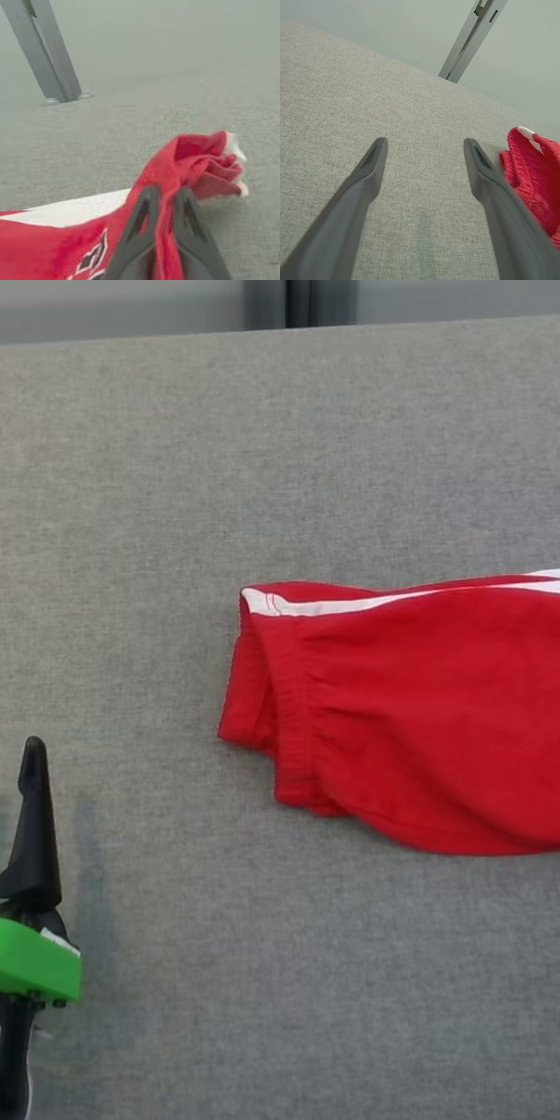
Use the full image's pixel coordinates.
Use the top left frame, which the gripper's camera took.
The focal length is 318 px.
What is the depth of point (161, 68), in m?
0.619
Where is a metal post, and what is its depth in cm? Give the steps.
Location: (27, 22)
Edges: (10, 25), (51, 7)
Apparent size = √((51 - 10)² + (25 - 7)²) = 45 px
Physical size ≈ 8.1 cm
Distance = focal length · physical size / apparent size = 318 · 8.1 / 45 = 57.2 cm
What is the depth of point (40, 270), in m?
0.155
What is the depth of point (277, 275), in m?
0.150
